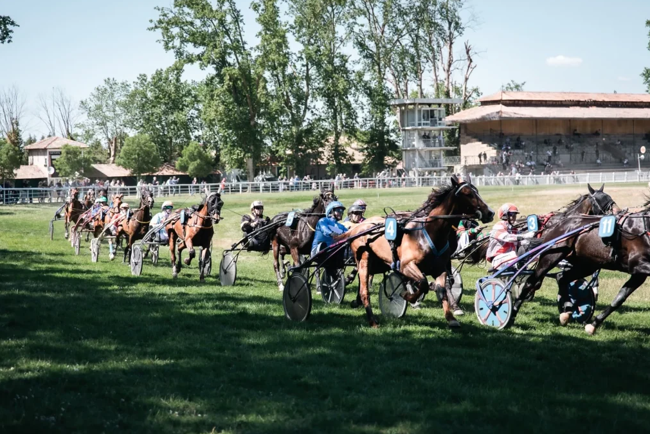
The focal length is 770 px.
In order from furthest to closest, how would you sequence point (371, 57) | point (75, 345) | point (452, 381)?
1. point (371, 57)
2. point (75, 345)
3. point (452, 381)

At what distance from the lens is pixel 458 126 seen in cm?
7677

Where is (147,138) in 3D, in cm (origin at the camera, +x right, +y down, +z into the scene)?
(-1785, -789, 7721)

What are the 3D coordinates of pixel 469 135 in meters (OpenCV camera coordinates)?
(13.34, -7.50, 71.15)

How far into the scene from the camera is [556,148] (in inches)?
2681

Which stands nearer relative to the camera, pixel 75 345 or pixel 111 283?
pixel 75 345

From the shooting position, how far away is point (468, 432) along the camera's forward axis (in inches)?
249

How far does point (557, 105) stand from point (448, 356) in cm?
6934

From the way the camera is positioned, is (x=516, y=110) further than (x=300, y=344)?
Yes

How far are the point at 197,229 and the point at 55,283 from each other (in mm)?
3324

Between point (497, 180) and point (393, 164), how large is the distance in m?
21.7

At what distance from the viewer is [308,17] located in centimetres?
6148

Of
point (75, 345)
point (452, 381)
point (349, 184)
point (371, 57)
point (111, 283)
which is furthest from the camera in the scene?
point (371, 57)

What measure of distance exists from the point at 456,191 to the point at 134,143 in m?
69.2

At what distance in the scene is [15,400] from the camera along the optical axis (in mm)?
6878

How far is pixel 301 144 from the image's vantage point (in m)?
64.3

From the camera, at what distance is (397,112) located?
75.1 metres

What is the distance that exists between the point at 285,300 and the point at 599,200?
5438mm

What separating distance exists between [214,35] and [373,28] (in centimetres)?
1449

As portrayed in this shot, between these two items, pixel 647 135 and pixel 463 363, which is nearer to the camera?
pixel 463 363

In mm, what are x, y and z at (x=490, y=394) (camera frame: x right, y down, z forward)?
(1576, 1692, 7329)

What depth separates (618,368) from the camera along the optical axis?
849cm

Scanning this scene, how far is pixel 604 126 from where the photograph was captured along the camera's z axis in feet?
237
